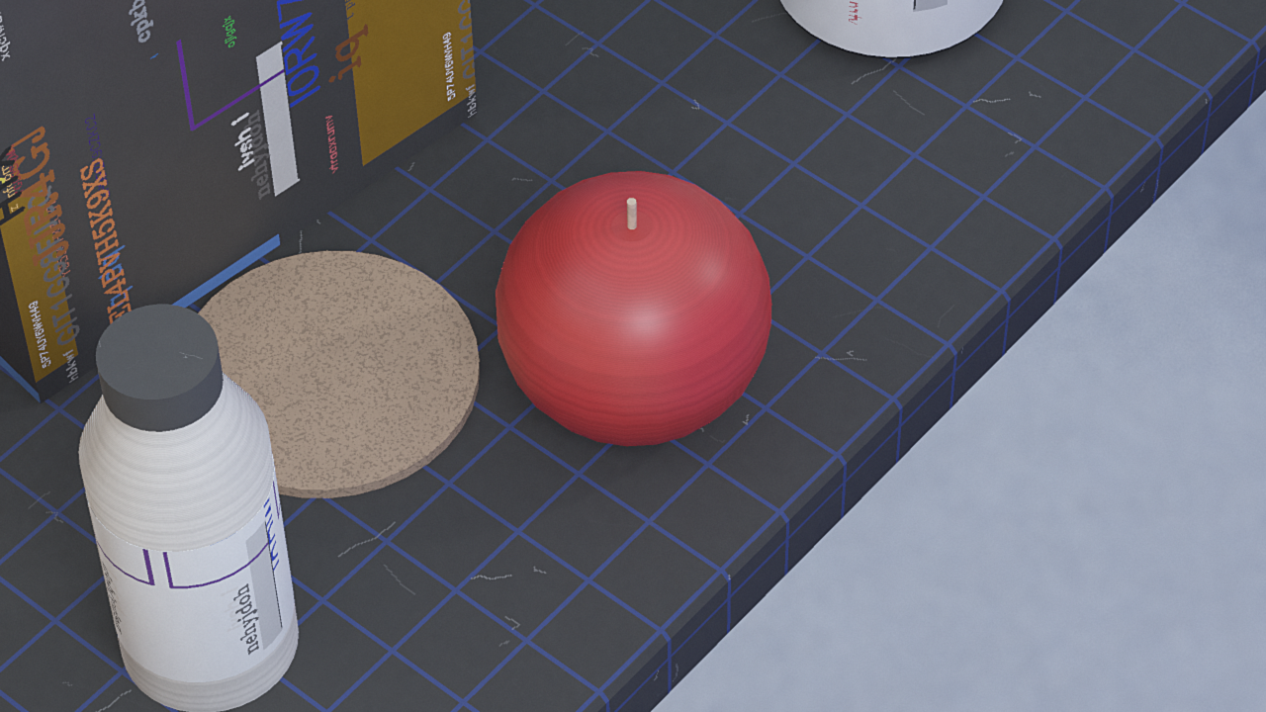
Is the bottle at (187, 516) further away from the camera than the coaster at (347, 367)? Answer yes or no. No.
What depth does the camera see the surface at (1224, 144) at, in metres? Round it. 2.28
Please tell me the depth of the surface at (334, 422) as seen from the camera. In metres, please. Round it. 1.03
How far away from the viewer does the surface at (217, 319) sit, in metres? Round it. 1.05
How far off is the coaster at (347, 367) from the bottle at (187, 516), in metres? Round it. 0.14
